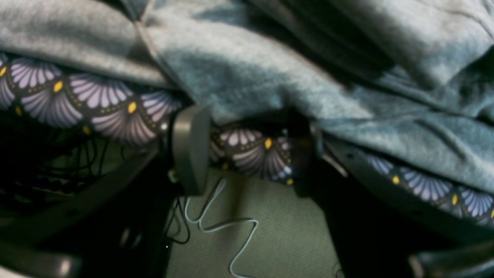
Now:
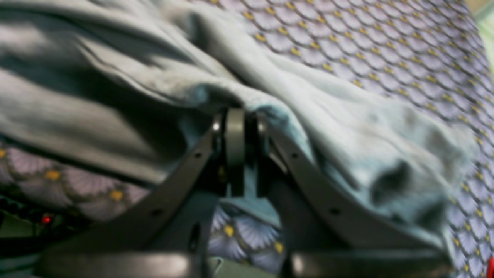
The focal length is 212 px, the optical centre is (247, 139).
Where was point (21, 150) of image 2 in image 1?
[18, 61]
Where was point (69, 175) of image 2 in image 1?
[72, 84]
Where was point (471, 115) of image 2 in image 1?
out of view
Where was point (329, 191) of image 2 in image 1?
on the gripper
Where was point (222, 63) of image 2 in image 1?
out of view
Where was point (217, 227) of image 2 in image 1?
[254, 137]
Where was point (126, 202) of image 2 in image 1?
[140, 111]
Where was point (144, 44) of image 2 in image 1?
out of view
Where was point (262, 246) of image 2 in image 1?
hidden
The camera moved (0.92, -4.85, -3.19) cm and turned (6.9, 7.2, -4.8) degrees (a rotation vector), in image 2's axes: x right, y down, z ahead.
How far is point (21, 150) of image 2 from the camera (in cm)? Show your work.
Match in image 1: (18, 61)
Lens distortion: too large to triangulate
Depth by eye ~ 13.6 cm
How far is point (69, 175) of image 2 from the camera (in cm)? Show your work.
Match in image 1: (72, 84)
Lens distortion: small
With the camera's turn undone = (72, 84) rotated by (-6.9, -7.2, 4.8) degrees = (33, 89)
Disparity in y = 89 - 175 = -86 px
Pixels from centre = 89 - 139 = -50 px
Depth = (focal length * move down - pixels from centre * move ahead) / disparity = (212 * (-4.85) - (-50) * (-3.19)) / (-86) = (-1028.2 - 159.5) / (-86) = -1187.7 / (-86) = 13.8 cm
